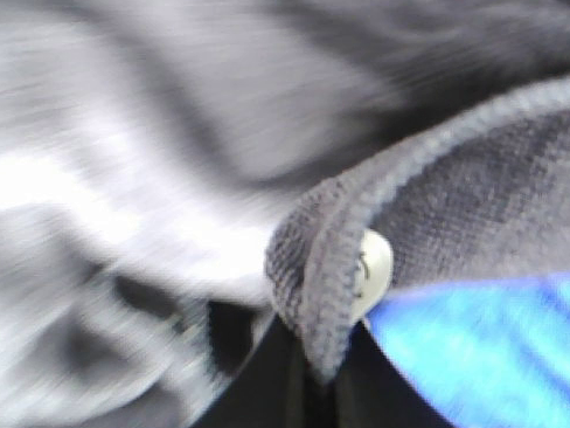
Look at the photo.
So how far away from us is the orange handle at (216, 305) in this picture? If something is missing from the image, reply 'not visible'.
not visible
Say the depth of the towel at (292, 107). If something is missing from the image, reply 'not visible'.
14 cm
